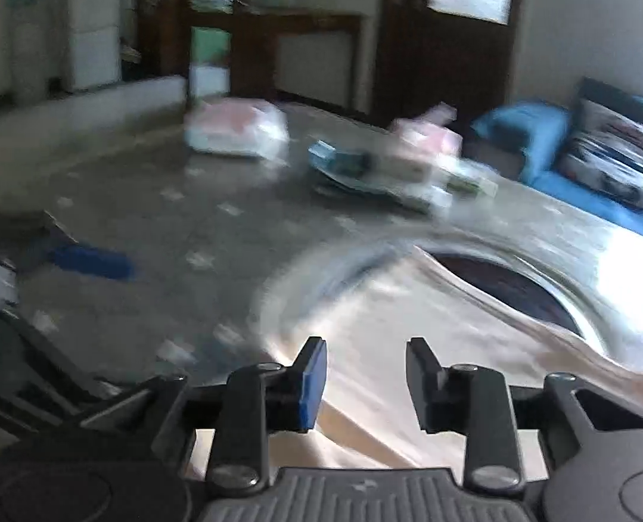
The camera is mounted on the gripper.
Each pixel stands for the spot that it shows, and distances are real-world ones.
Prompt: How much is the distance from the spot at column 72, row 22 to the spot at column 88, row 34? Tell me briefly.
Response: 0.22 m or so.

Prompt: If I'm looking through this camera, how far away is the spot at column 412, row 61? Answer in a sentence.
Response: It's 2.49 m away.

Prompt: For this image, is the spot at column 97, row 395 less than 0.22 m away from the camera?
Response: Yes

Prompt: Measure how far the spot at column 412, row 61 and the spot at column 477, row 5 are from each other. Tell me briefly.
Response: About 0.55 m apart.

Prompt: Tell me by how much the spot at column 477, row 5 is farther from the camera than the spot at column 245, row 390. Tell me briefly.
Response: Roughly 2.07 m farther from the camera.

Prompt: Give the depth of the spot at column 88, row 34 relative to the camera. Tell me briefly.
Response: 3.29 m, roughly.

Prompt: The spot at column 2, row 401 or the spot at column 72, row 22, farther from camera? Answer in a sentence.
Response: The spot at column 72, row 22 is the more distant one.

